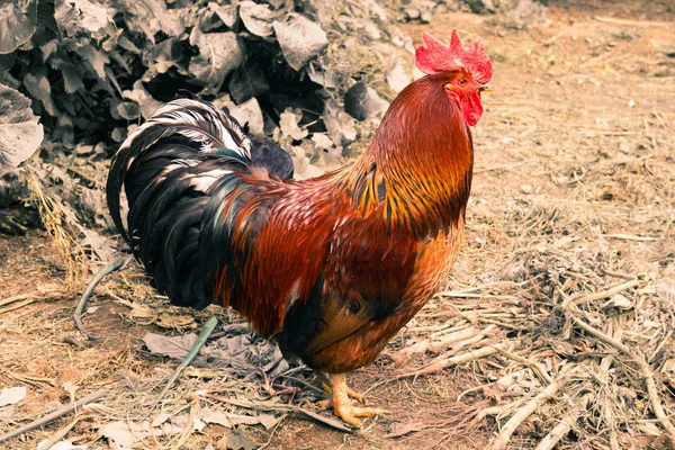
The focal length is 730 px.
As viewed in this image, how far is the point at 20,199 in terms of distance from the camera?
15.9ft

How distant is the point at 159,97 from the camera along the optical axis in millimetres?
5805

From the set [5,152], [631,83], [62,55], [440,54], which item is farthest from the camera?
[631,83]

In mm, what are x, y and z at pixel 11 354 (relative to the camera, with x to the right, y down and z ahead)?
(-1821, 727, 4105)

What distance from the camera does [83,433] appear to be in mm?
3627

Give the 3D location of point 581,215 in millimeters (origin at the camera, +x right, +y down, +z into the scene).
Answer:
(1888, -74, 5691)

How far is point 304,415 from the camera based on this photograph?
3.92 metres

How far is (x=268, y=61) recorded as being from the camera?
243 inches

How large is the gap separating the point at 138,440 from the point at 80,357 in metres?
0.80

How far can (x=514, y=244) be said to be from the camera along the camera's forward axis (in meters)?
5.42

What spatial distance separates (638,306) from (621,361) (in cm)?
44

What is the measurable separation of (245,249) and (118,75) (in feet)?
8.78

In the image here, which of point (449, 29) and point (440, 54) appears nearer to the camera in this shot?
point (440, 54)

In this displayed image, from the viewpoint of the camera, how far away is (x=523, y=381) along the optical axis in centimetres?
409

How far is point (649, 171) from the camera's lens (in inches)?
252

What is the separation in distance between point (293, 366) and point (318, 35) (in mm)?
2759

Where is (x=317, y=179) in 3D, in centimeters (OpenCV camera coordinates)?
(-10, -24, 382)

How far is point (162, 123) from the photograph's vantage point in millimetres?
3789

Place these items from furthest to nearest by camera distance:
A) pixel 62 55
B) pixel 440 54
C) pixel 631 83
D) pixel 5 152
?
pixel 631 83 > pixel 62 55 > pixel 5 152 > pixel 440 54

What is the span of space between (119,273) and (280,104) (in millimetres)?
2222

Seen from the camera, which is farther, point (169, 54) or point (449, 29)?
point (449, 29)

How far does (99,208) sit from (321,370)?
2188 millimetres
